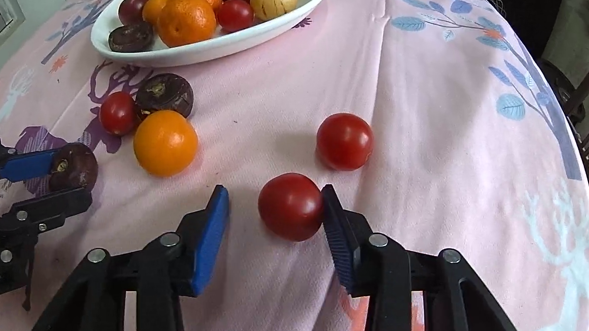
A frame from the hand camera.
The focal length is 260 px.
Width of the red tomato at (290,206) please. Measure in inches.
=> 1.1 in.
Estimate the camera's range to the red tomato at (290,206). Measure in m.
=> 0.102 m.
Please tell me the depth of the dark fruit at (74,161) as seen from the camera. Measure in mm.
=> 119 mm.
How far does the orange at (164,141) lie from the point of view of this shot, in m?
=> 0.121 m.
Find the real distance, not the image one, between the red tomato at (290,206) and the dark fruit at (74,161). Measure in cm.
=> 13.0 cm.
